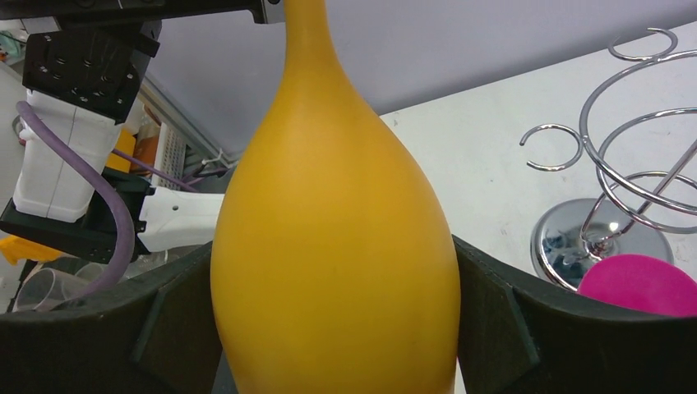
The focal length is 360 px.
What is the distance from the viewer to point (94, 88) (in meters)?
0.23

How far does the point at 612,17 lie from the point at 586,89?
125mm

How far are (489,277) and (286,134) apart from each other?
0.218ft

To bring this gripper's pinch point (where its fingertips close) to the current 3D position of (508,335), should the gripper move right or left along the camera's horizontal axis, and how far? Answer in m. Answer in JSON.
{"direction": "right", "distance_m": 0.043}

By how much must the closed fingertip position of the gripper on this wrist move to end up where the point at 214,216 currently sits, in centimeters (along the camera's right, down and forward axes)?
(-14.9, 0.5, 26.3)

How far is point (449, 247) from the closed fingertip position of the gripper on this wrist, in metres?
0.06

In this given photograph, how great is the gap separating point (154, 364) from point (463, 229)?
48.4cm

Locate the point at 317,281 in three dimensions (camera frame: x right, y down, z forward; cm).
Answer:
(-0.6, 1.9, 8.1)

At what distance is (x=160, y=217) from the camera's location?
390mm

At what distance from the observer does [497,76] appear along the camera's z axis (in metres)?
0.65

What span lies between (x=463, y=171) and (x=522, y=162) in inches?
3.39

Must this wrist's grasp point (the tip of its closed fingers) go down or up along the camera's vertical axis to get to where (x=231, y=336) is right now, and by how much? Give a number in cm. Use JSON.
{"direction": "down", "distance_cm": 1.8}

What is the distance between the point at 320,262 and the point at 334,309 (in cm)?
1.1

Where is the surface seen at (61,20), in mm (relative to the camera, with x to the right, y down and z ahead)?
(-110, -68, 136)

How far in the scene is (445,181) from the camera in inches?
22.27

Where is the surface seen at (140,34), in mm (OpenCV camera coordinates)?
(-124, -98, 213)

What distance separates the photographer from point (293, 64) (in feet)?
0.28

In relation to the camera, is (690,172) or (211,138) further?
(211,138)

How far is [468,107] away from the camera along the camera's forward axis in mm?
626

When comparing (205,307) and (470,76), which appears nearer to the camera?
(205,307)

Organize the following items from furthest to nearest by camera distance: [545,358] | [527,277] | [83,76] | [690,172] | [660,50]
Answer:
[660,50], [690,172], [83,76], [527,277], [545,358]

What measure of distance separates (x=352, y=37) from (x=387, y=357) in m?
0.56

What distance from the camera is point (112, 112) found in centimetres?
24.3

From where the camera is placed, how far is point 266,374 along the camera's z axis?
0.09m

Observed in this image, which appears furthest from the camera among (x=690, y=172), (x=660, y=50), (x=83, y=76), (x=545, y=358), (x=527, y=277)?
(x=660, y=50)

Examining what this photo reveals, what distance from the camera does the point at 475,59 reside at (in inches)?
24.24

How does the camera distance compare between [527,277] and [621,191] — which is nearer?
[527,277]
